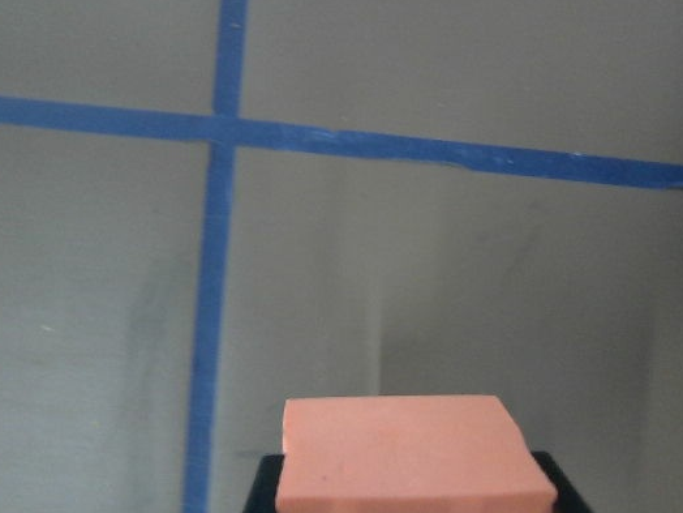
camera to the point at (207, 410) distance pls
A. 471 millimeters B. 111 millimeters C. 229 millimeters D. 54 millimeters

C

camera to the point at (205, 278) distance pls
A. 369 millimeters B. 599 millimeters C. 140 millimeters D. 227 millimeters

D

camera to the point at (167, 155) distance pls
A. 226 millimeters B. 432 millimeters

A

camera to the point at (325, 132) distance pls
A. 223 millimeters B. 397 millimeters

A

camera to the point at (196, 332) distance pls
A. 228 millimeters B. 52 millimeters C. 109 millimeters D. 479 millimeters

A

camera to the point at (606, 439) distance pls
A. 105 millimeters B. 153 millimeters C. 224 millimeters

C

